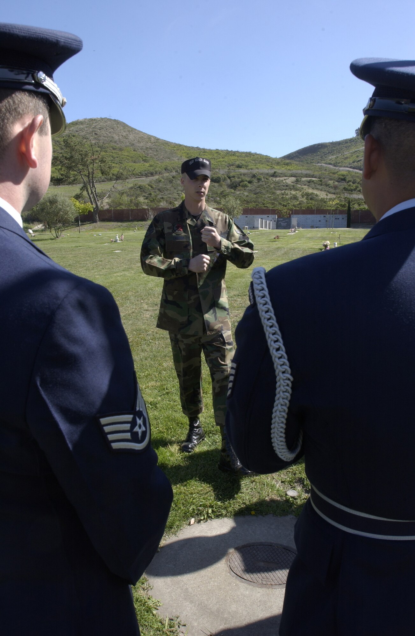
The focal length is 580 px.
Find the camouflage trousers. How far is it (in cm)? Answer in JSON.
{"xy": [193, 370], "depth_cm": 339.8}
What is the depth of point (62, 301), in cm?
146.7
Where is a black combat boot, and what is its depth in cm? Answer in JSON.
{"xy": [230, 458], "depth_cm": 316.8}
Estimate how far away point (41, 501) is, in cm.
154.8
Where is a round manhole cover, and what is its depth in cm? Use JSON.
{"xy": [261, 563], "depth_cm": 259.6}
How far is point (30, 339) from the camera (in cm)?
145.5
